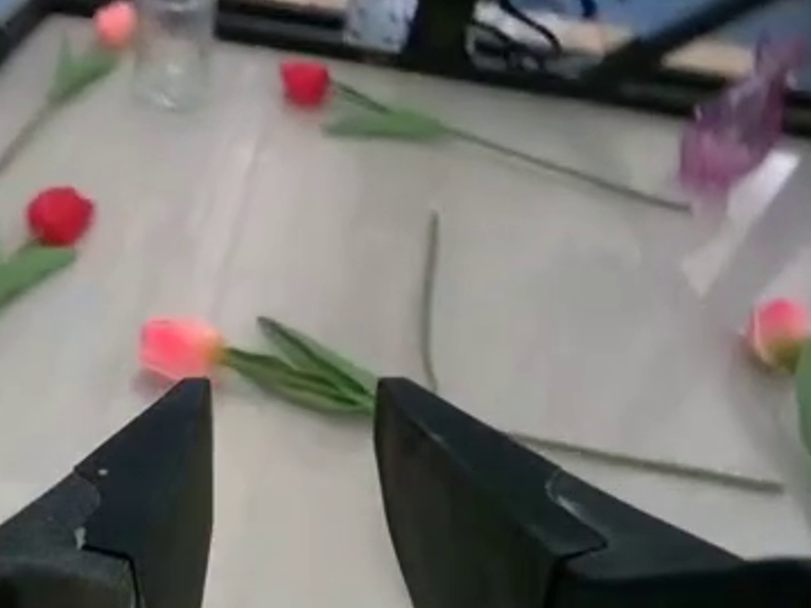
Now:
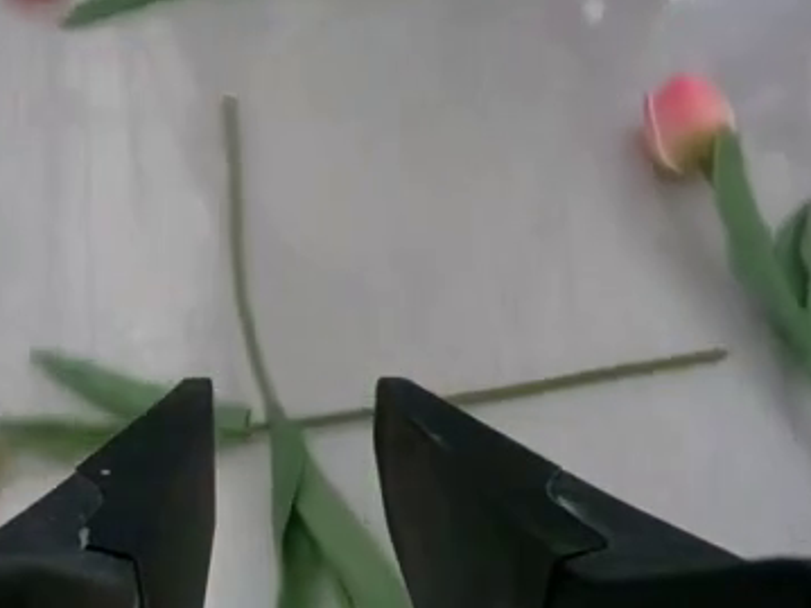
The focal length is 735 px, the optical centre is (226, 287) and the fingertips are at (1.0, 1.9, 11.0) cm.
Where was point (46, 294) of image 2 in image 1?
[274, 286]
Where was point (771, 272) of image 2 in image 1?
out of view
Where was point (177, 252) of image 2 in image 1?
[376, 293]
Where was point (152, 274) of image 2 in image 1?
[356, 300]
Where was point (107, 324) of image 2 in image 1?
[317, 318]
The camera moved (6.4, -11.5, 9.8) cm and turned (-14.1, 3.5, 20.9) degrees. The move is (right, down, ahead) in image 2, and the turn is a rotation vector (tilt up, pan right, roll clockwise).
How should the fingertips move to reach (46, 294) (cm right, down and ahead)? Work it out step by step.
Same point in image 1: (274, 286)
Lens distortion: small
With the camera's turn undone = (274, 286) rotated by (14.1, -3.5, -20.9) degrees = (194, 96)
Disparity in y = 96 - 294 = -198 px
Pixels from centre = 96 - 287 = -191 px
Depth = (focal length × move down - pixels from centre × move ahead) / disparity = (735 × (-11.5) - (-191) × 9.8) / (-198) = (-8452.5 - (-1871.8)) / (-198) = -6580.7 / (-198) = 33.2 cm
Right of the camera = (x - centre x) × depth / focal length = (46 - 226) × 33.2 / 735 = -8.1 cm
Down from the camera = (y - centre y) × depth / focal length = (294 - 287) × 33.2 / 735 = 0.3 cm
From the fingertips = (right, down, depth) - fingertips = (-8.1, 0.3, 33.2) - (1.0, 1.9, 11.0) = (-9.1, -1.6, 22.2) cm
Is that point where the fingertips would close? no
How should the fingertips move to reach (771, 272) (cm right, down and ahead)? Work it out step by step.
Same point in image 1: out of view, so can't triangulate
Depth ≈ 28.5 cm
Right of the camera ≈ 21.4 cm
Down from the camera ≈ -0.6 cm
From the fingertips = (right, down, depth) - fingertips = (21.4, -0.6, 28.5) - (1.0, 1.9, 11.0) = (20.4, -2.5, 17.5) cm
Is that point where the fingertips would close? no
